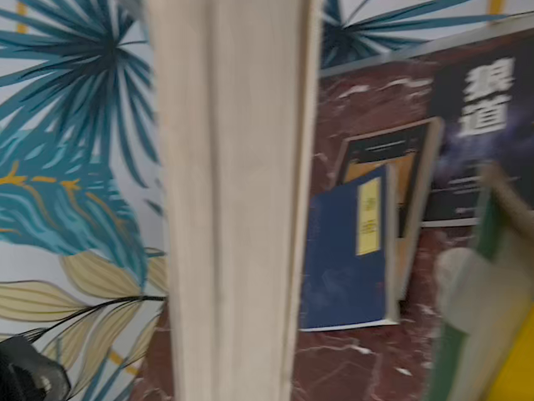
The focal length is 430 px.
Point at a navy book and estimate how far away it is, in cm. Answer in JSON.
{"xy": [349, 292], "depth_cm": 51.0}
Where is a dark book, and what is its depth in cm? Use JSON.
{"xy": [500, 92], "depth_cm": 48.1}
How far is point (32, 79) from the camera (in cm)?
69.8
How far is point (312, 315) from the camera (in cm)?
54.6
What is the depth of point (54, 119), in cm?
72.6
